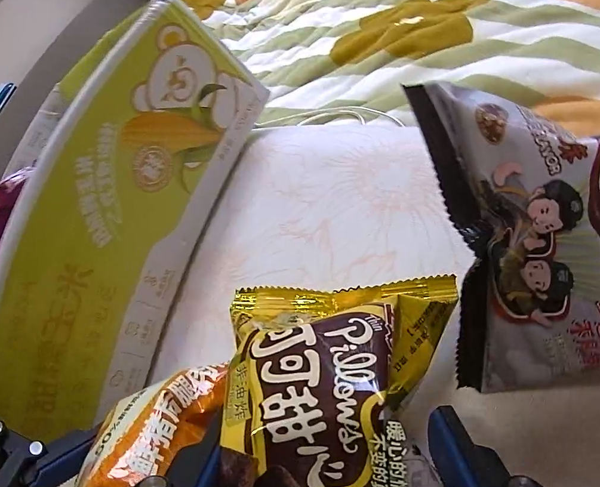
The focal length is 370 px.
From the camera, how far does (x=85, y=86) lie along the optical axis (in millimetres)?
158

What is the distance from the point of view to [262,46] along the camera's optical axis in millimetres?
783

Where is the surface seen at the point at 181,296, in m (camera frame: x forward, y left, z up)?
(0.235, 0.080, -0.033)

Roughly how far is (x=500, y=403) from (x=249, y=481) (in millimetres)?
97

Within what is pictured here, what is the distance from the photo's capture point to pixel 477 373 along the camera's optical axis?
11.5 cm

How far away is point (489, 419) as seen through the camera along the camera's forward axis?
113 millimetres

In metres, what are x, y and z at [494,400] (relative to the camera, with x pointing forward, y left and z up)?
(0.115, -0.074, -0.057)

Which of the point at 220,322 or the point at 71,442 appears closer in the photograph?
the point at 71,442

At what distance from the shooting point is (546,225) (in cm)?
7.9

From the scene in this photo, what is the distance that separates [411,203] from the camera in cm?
17.4

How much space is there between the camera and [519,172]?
83 mm

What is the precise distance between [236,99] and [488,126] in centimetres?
19.2

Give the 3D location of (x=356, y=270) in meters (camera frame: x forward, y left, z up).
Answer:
(0.174, -0.027, -0.013)

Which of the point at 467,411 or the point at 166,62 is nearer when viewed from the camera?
the point at 467,411

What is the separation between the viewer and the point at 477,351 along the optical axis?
0.11 m

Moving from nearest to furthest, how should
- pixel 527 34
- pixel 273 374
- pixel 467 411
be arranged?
pixel 273 374 → pixel 467 411 → pixel 527 34

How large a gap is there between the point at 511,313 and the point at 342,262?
0.10 metres

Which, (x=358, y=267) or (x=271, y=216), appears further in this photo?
(x=271, y=216)

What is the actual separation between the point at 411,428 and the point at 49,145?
0.696 feet

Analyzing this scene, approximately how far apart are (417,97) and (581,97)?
39.2 centimetres

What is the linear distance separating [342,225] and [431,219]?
0.05 m

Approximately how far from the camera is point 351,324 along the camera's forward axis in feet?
0.34

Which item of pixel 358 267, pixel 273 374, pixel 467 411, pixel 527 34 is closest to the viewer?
pixel 273 374
